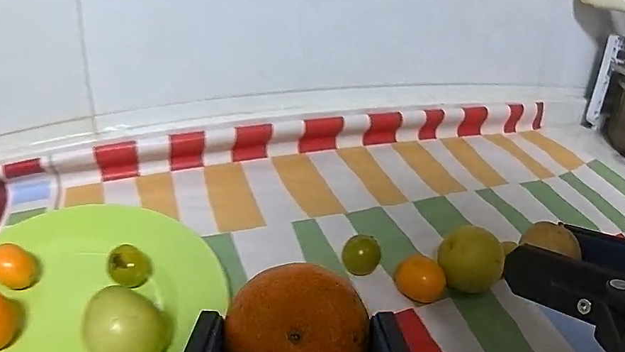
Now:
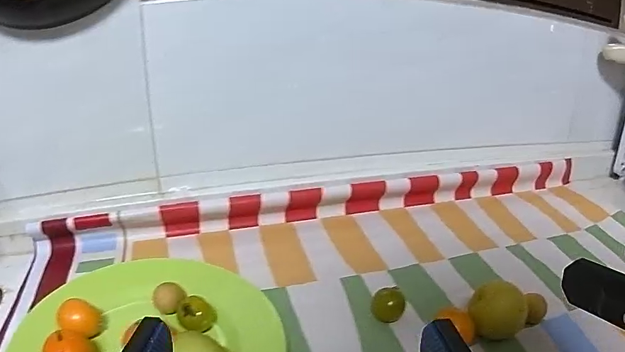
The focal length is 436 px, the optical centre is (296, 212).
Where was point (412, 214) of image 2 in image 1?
[372, 153]
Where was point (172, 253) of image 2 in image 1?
[108, 198]
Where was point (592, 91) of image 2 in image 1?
[566, 34]
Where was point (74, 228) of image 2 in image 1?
[4, 177]
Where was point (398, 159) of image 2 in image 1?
[355, 93]
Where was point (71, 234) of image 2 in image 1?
[3, 184]
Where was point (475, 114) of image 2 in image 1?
[442, 49]
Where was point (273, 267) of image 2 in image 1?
[216, 211]
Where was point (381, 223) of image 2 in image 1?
[338, 162]
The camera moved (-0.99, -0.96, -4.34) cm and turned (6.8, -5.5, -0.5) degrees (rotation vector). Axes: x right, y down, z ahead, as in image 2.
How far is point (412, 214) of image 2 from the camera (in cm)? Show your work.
In image 1: (372, 153)
Lens distortion: small
With the camera's turn undone = (372, 153) rotated by (-6.8, 5.5, 0.5) degrees = (415, 205)
Shift in y = 205 - 214 = -9 px, too small to triangulate
Depth: about 50.2 cm
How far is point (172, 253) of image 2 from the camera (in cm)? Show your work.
In image 1: (108, 198)
Lens distortion: too large to triangulate
Depth: about 43.5 cm
